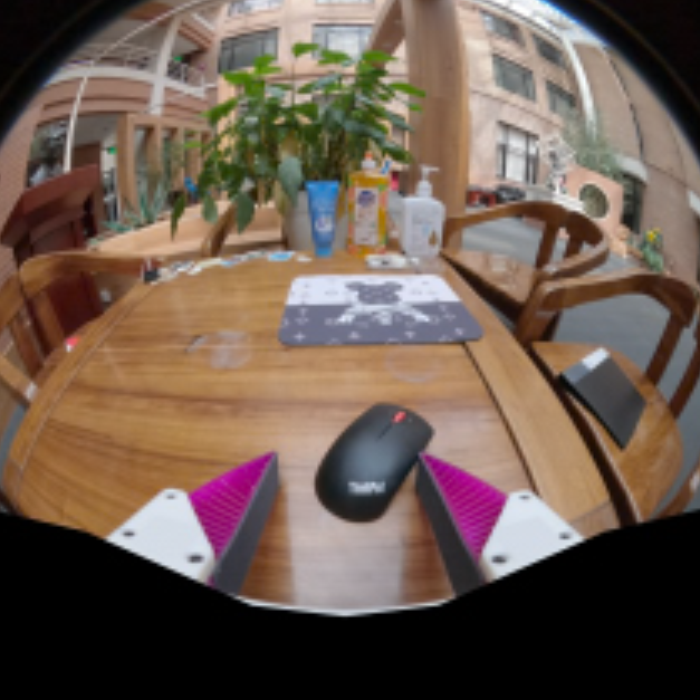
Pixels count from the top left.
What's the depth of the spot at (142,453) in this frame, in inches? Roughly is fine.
8 inches
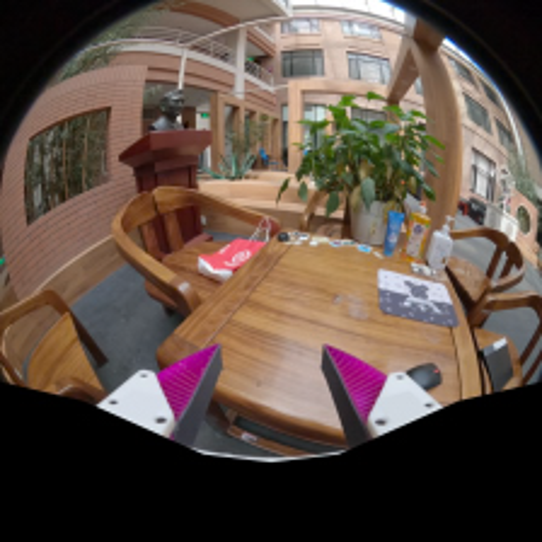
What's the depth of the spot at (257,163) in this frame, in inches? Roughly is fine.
245 inches
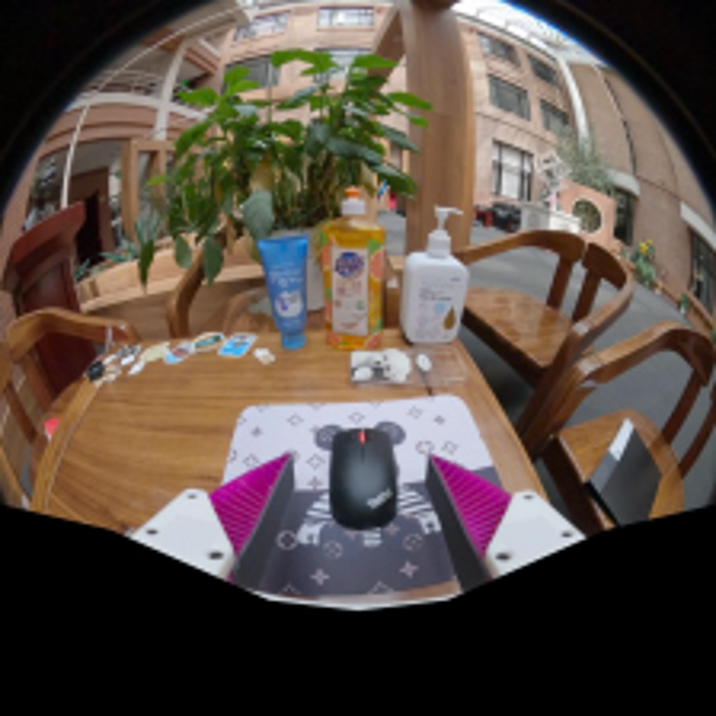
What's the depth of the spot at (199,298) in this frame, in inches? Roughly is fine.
52 inches
